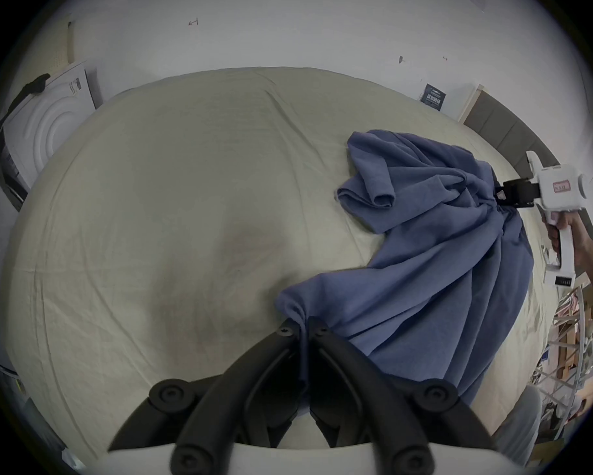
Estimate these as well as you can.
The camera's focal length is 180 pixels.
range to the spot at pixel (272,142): 19.4 centimeters
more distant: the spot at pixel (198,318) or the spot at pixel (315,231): The spot at pixel (315,231)
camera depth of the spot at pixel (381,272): 13.1 centimeters
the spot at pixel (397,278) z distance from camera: 13.1 centimeters
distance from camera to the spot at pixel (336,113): 26.7 centimeters
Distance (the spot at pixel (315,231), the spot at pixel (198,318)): 10.5 centimeters
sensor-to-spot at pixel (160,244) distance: 12.0 centimeters
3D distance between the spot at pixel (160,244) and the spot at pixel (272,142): 15.6 centimeters
